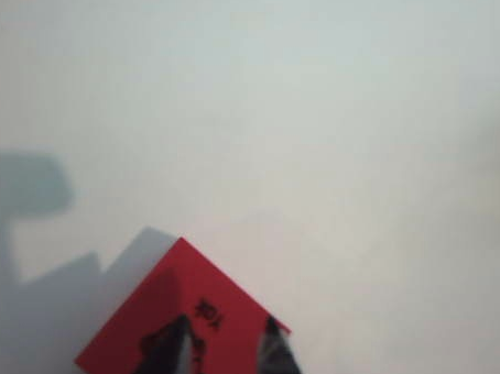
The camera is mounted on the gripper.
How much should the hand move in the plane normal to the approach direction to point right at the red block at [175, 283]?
The gripper should go 24 millimeters to the left and 43 millimeters down.
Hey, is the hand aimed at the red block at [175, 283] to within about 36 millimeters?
No
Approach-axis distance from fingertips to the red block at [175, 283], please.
56 millimeters along the approach axis.
